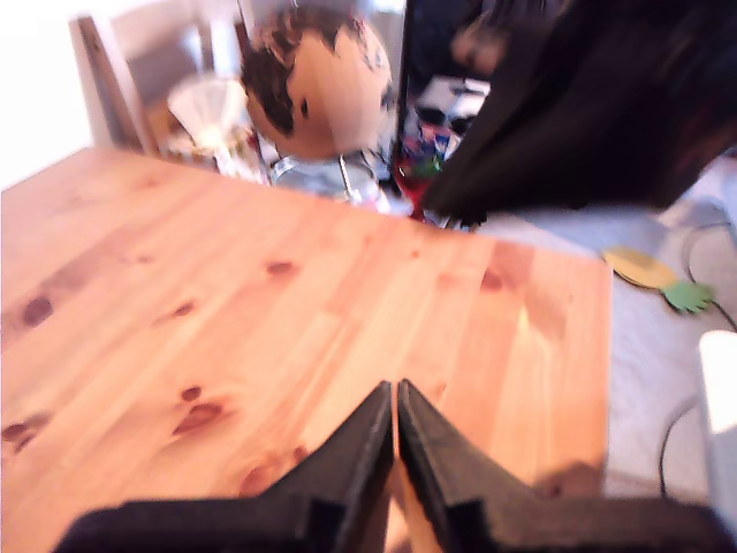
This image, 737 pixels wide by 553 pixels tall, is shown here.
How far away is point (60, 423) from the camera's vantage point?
40.8cm

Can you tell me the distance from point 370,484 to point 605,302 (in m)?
0.52

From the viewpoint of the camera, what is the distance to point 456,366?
47.3 centimetres

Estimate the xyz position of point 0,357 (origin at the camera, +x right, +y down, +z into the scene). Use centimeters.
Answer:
(-33.1, 6.2, 45.4)

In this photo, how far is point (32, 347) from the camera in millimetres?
467

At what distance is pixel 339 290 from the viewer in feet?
1.80

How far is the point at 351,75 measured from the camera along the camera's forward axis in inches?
31.50

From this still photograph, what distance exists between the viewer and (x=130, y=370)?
45.1 cm

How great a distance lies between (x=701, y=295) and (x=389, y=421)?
6.904 ft

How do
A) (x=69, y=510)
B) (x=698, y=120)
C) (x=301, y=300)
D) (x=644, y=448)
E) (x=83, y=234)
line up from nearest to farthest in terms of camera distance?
1. (x=698, y=120)
2. (x=69, y=510)
3. (x=301, y=300)
4. (x=83, y=234)
5. (x=644, y=448)

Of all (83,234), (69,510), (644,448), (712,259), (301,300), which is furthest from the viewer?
(712,259)

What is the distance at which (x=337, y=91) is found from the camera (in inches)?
31.56

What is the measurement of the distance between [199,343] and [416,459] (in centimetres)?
42.0

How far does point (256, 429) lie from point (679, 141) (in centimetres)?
35.2

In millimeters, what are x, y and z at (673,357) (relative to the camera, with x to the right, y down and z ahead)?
(905, 220, 1627)

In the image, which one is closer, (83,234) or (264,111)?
(83,234)

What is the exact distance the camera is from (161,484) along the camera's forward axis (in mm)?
373

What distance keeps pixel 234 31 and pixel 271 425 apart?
2.749 ft

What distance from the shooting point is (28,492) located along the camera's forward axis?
1.193ft

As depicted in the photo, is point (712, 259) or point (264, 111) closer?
point (264, 111)

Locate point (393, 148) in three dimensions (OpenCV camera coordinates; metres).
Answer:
(0.028, -0.325, 1.215)

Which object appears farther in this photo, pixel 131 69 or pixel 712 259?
pixel 712 259

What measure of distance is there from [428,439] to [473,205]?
98 millimetres
